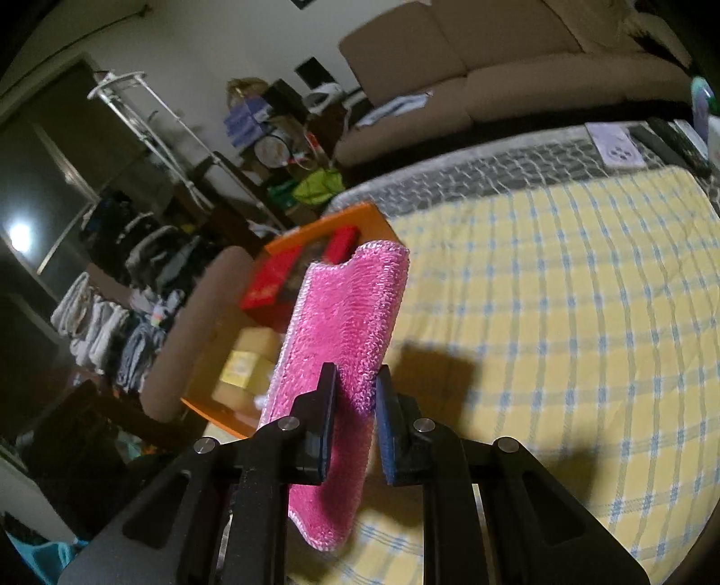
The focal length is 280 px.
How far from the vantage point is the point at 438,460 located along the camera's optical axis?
0.198 feet

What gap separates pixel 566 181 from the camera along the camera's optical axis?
0.27 m

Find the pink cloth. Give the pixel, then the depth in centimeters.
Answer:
(346, 323), 12.5 centimeters

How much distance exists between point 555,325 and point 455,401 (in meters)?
0.12

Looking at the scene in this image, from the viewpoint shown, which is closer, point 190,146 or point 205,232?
point 205,232

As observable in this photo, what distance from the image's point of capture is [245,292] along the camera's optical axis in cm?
43.1

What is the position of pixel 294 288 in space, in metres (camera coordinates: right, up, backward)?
(-0.074, 0.013, -0.342)

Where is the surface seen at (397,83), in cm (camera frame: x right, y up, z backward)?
(23.5, 116.0, -114.9)

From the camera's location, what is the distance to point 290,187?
5.202 feet

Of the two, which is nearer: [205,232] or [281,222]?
[205,232]

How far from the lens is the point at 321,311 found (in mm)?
137

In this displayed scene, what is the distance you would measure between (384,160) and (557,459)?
43.63 inches

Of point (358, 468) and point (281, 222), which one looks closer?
point (358, 468)

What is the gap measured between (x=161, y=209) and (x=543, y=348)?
1.61 meters

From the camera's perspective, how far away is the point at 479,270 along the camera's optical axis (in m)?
0.29

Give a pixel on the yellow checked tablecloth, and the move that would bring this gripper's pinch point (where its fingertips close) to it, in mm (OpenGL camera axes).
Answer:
(562, 315), offset (189, 22, -71)

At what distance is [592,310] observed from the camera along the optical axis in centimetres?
18.1

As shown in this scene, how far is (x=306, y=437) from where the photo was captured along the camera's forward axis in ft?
0.24

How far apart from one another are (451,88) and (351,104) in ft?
2.15
